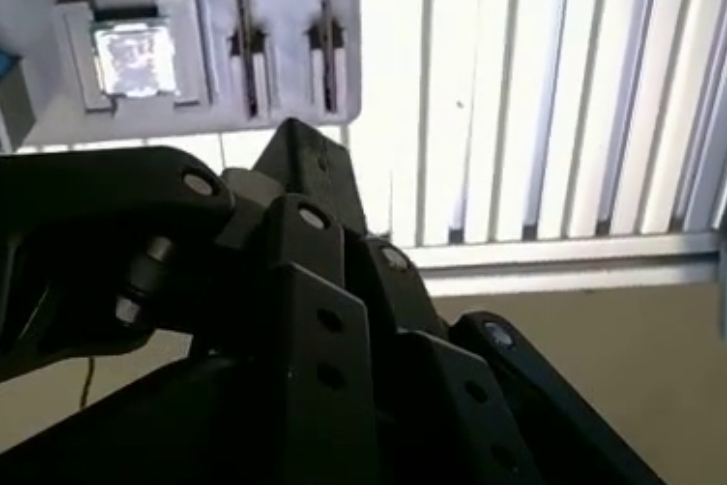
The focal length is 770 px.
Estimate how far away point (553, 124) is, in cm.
38.3
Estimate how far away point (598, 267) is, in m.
0.43
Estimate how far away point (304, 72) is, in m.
0.36
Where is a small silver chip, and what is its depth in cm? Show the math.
Pixel: (136, 53)
Endpoints: (96, 61), (175, 57)
Span in pixels = sqrt((175 - 96)^2 + (61 - 57)^2) = 79 px
Real span ≈ 3.6 cm
Depth = focal length * real span / span in pixels = 770 * 3.6 / 79 = 35.1 cm
